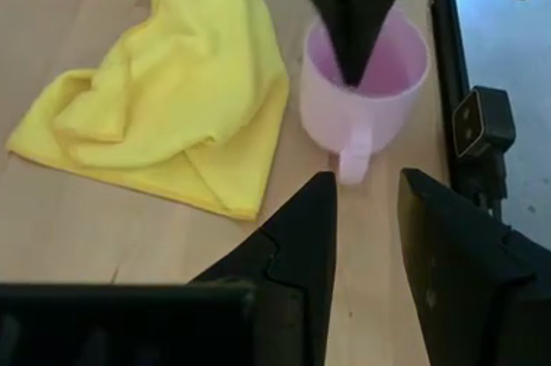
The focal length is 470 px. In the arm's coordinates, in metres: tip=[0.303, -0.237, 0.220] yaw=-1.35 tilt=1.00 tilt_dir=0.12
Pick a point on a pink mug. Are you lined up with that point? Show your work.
Pink mug: pixel (354, 118)
Where the gripper would land if it went straight down: (274, 363)
Error right in the picture ≈ 0.042 m
Error up in the picture ≈ 0.140 m
Picture right, in the arm's axes = (cos(yaw), sin(yaw)) = (cos(-1.35), sin(-1.35)) = (0.219, -0.976)
Picture up, in the arm's axes = (-sin(yaw), cos(yaw)) = (0.976, 0.219)
Move = error right * picture right + error up * picture up = 0.042 * (0.219, -0.976) + 0.140 * (0.976, 0.219) = (0.146, -0.010) m
Target = tip + move = (0.303, -0.237) + (0.146, -0.010) = (0.449, -0.247) m
Distance to move = sqrt(0.146^2 + (-0.010)^2) = 0.146 m
Lined up (within 0.02 m)? 0.146 >= 0.02, so no
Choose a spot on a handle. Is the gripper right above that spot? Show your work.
Handle: pixel (356, 151)
Where the gripper would land if it went straight down: (274, 363)
Error right in the picture ≈ 0.050 m
Error up in the picture ≈ 0.133 m
Picture right, in the arm's axes = (cos(yaw), sin(yaw)) = (cos(-1.35), sin(-1.35)) = (0.219, -0.976)
Picture up, in the arm's axes = (-sin(yaw), cos(yaw)) = (0.976, 0.219)
Move = error right * picture right + error up * picture up = 0.050 * (0.219, -0.976) + 0.133 * (0.976, 0.219) = (0.141, -0.020) m
Target = tip + move = (0.303, -0.237) + (0.141, -0.020) = (0.444, -0.257) m
Distance to move = sqrt(0.141^2 + (-0.020)^2) = 0.142 m
Lined up (within 0.02 m)? 0.142 >= 0.02, so no
